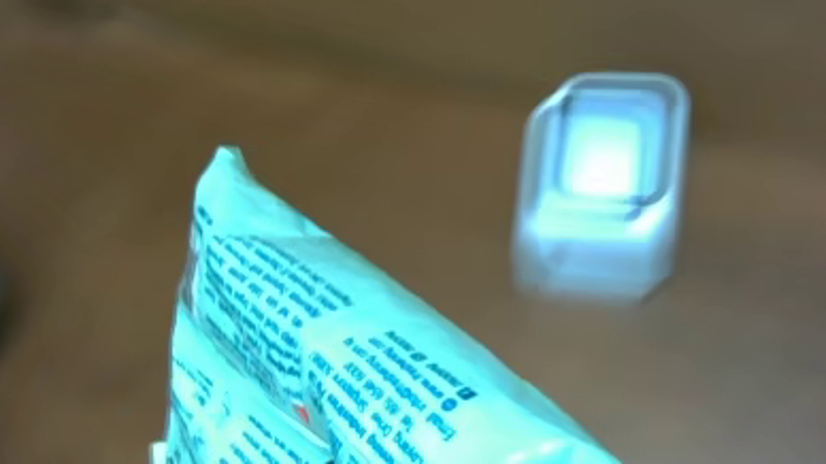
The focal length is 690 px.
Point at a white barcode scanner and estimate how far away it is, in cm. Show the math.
Position in the image: (603, 162)
Endpoints: (589, 297), (612, 72)
Size in the image = √((612 - 589)² + (297 - 72)²) = 226 px
Physical size ≈ 15.7 cm
Depth = focal length · physical size / size in the image = 690 · 15.7 / 226 = 47.9 cm
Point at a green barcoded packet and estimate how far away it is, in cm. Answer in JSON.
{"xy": [324, 371], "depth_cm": 9.1}
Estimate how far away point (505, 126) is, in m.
0.595
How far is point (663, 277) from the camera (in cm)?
47.8
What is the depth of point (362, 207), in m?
0.583
